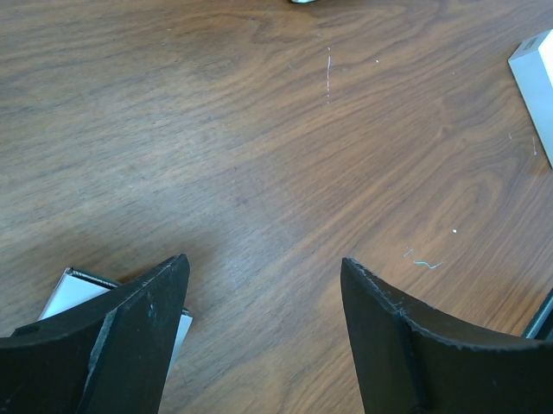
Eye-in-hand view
[request] From the camera's point of view, how much farther is the spot at pixel <522, 279> than the spot at pixel <181, 29> in meters? Number only.
[reply] 0.193
[request] From the camera's point of view, how much farther is the spot at pixel <448, 238> than the spot at pixel <220, 107> in meters? Number only.
[reply] 0.112
[request] From the camera's point of view, how much farther is the spot at pixel <275, 150> than the spot at pixel <449, 341> in meters? Number only.
[reply] 0.163
[request] Tell me the distance from the viewpoint to the spot at pixel <422, 270>. [meters] Number only.
[reply] 0.295
[request] Q: distance between the spot at pixel <449, 341> and the spot at pixel <220, 107> in meters? Number only.
[reply] 0.182
